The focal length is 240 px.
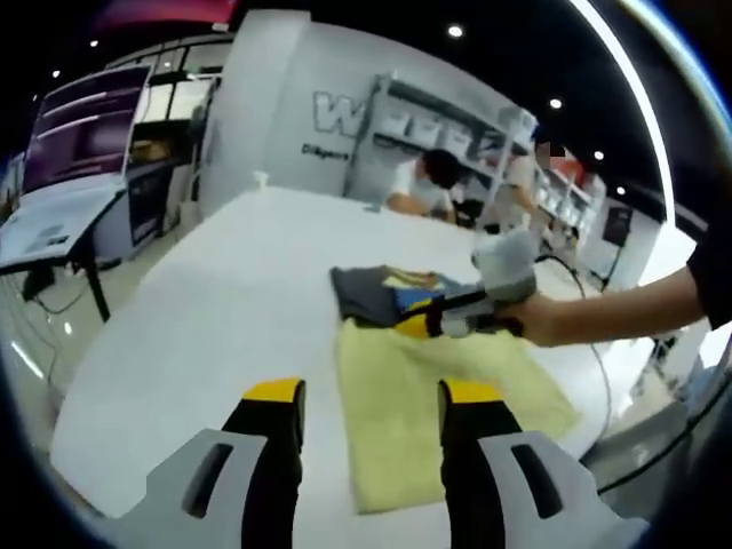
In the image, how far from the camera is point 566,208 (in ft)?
9.528

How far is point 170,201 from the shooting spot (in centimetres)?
167.4

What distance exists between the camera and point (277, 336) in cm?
27.8

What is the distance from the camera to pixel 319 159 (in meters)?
2.494

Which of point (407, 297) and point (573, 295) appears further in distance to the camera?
point (573, 295)

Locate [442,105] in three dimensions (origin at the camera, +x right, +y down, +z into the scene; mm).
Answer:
(773, -1858, 2119)

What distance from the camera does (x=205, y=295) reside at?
11.59 inches

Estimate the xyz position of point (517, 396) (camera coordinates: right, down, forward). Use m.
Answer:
(0.212, 0.176, 0.275)

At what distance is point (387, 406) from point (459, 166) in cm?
134.8

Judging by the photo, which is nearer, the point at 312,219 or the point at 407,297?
the point at 407,297

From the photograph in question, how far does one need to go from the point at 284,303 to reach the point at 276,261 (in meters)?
0.132

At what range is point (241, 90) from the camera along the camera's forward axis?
1638 mm

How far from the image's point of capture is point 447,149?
2177mm

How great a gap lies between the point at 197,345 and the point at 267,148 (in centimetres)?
266.6

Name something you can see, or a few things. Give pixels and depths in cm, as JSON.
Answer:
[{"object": "white table", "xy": [216, 297], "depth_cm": 29.9}, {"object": "garment", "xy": [390, 295], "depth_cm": 43.3}]

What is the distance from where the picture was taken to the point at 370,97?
2254mm

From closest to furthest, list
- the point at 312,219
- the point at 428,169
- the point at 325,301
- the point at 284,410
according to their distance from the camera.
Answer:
1. the point at 284,410
2. the point at 325,301
3. the point at 312,219
4. the point at 428,169

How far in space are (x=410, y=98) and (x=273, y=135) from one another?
1556mm
